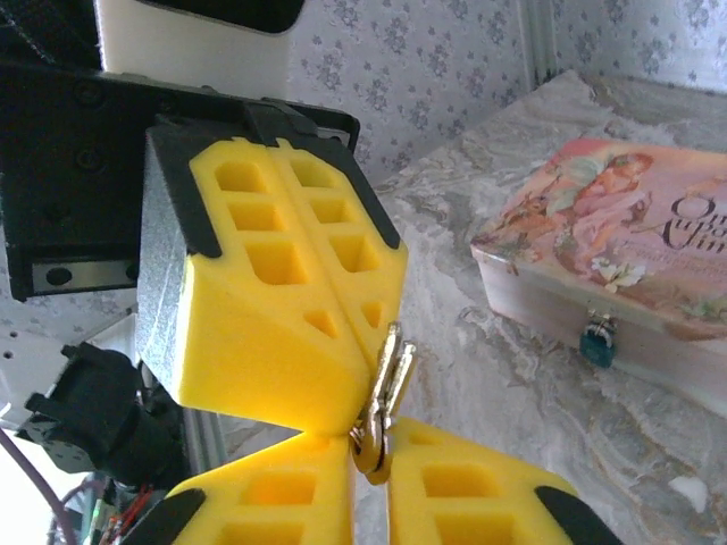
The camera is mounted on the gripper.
Input: What's the camera's distance to the padlock? Round it. Use a full sentence.
Output: Seen from the camera, the padlock lies at a depth of 33 cm.
Input: Does a 3.8 cm opening suffice to grasp the padlock across its width? Return a boolean.
Output: True
